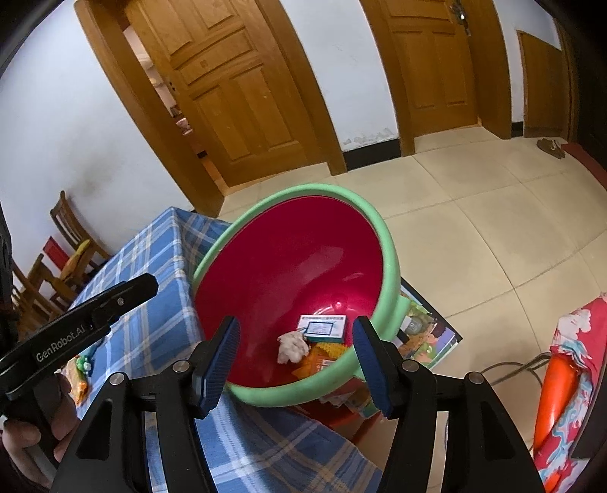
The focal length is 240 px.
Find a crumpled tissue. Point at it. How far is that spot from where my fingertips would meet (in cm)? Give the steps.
Where the fingertips would meet: at (300, 324), depth ≈ 12.9 cm
Crumpled tissue: at (290, 347), depth ≈ 38.2 cm
Forward = object depth - fingertip depth = 38.2 - 12.9 = 25.3 cm
Right of the fingertips ≈ -1.4 cm
Down from the fingertips ≈ 11.3 cm
Straight-line distance = sqrt(forward^2 + right^2 + down^2) = sqrt(25.3^2 + (-1.4)^2 + 11.3^2) = 27.7 cm
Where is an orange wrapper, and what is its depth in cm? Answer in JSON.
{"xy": [323, 358], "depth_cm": 36.6}
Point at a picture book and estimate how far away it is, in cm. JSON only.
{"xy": [429, 334], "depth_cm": 35.6}
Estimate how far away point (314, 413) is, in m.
0.334
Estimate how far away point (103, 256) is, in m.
1.437
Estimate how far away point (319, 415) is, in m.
0.332
